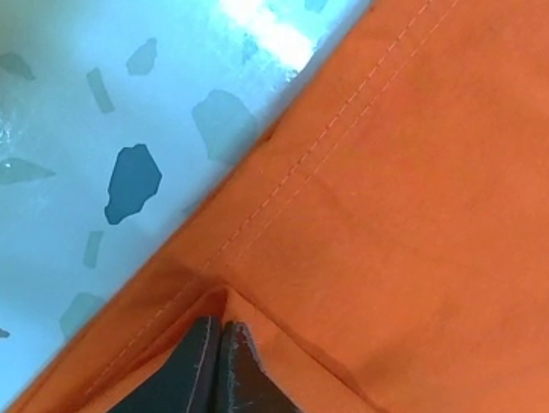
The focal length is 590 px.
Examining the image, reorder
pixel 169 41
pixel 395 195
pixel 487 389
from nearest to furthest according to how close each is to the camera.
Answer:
1. pixel 169 41
2. pixel 395 195
3. pixel 487 389

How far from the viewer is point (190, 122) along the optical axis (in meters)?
0.15

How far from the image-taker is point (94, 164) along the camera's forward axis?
14.6 cm

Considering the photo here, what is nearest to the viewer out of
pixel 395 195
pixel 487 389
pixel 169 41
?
pixel 169 41

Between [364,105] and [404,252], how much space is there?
45 mm

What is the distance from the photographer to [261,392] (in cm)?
9.6

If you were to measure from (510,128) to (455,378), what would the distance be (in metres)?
0.08

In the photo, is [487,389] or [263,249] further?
[487,389]

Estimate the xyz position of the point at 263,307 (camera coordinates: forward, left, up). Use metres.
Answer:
(0.166, 0.003, -0.029)

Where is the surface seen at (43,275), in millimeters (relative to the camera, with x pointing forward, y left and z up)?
(152, 61, -18)

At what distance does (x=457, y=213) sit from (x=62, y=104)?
0.360 ft

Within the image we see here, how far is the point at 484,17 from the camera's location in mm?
154

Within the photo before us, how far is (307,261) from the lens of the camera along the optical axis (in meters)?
0.17

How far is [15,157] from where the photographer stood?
0.14 m

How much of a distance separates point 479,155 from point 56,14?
115mm

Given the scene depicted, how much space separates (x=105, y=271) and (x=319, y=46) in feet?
0.26

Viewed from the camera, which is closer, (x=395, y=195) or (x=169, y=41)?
(x=169, y=41)

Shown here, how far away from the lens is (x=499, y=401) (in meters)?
0.20

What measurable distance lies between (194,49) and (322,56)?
1.25 inches

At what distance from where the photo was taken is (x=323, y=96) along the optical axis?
0.493 ft

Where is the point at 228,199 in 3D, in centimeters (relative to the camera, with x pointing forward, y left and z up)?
(15.2, 1.2, 0.2)

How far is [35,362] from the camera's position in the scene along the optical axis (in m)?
0.16

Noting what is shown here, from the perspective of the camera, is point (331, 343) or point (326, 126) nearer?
point (326, 126)
